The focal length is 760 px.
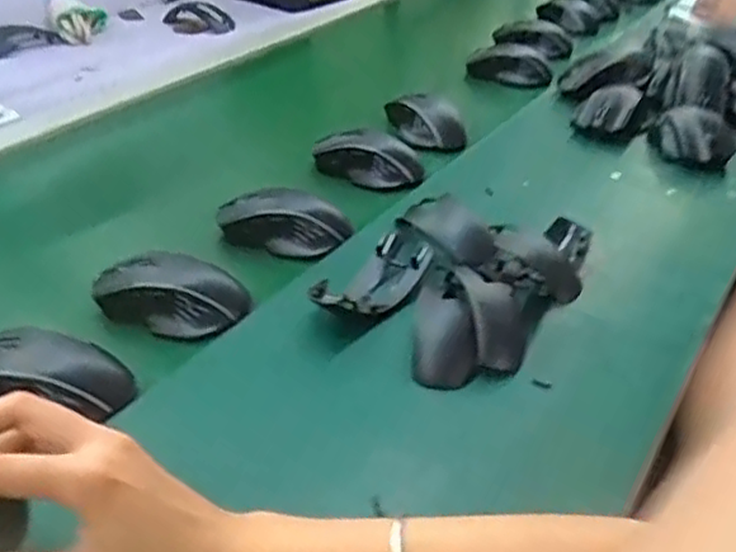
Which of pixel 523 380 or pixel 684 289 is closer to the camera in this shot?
pixel 523 380

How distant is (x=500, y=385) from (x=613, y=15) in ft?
3.204

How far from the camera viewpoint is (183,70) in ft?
3.498

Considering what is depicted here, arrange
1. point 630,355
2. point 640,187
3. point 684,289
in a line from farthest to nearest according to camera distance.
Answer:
point 640,187
point 684,289
point 630,355

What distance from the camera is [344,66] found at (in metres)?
1.578

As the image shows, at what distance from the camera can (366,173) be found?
0.767m

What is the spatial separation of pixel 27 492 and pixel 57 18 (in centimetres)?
102.0

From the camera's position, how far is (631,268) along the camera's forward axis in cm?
64.7

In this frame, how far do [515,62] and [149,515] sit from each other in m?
0.895

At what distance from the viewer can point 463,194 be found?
0.763 metres

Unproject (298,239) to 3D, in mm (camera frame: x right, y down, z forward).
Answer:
(-59, -31, 656)

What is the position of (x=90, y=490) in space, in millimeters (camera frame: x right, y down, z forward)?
(-115, 90, 315)

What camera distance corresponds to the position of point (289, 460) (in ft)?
1.620

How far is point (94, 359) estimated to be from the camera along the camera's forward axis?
19.72 inches

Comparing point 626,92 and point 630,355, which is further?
point 626,92

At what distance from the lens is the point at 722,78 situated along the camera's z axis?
3.028 ft

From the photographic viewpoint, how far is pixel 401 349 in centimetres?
52.9

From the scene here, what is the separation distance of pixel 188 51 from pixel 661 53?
0.658m

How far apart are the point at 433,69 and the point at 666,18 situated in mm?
576

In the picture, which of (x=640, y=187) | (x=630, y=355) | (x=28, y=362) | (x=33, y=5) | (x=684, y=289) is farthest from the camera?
(x=33, y=5)

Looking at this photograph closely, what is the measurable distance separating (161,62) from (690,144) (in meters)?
0.696

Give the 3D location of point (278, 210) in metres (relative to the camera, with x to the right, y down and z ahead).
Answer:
(-0.076, -0.056, 0.660)

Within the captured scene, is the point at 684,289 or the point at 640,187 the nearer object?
the point at 684,289
